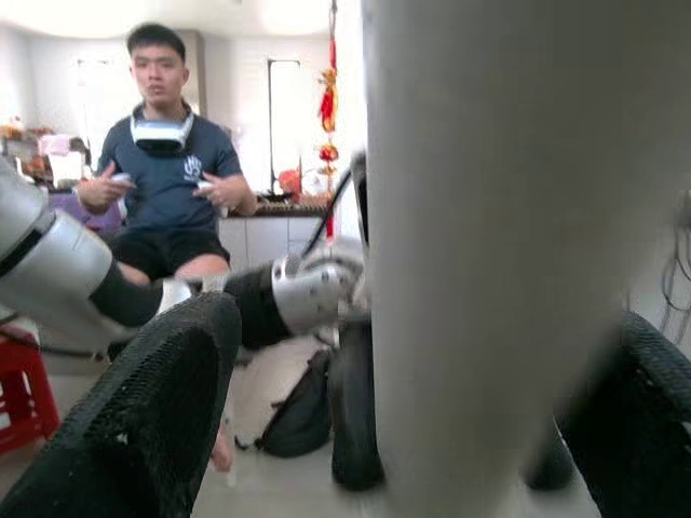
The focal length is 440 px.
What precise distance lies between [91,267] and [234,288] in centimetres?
9.5

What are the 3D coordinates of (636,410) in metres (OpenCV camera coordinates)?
(0.044, 0.024, 0.065)

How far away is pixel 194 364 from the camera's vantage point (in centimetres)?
7.7

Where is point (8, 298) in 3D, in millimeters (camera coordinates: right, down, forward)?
(-209, 28, 269)

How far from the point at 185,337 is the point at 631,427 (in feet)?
0.239

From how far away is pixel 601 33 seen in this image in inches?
2.06

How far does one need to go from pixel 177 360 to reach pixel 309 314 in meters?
0.245

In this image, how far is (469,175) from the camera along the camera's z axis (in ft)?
0.210

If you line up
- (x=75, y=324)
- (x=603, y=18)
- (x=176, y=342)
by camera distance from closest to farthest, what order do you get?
1. (x=603, y=18)
2. (x=176, y=342)
3. (x=75, y=324)

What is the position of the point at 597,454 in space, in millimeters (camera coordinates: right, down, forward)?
(43, 35, 75)

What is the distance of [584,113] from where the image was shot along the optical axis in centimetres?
5.7

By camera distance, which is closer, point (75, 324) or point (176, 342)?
point (176, 342)

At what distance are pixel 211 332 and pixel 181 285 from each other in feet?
0.915

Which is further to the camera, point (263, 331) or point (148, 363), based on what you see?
point (263, 331)

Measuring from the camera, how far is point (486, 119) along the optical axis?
60 millimetres

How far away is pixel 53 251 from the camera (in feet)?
0.875

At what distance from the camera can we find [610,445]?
7.1cm

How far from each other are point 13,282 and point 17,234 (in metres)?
0.030

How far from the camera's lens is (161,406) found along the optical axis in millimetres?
66

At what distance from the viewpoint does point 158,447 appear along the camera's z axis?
0.208ft

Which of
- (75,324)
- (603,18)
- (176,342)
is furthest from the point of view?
(75,324)

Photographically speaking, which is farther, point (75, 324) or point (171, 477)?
point (75, 324)

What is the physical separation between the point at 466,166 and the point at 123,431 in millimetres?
61
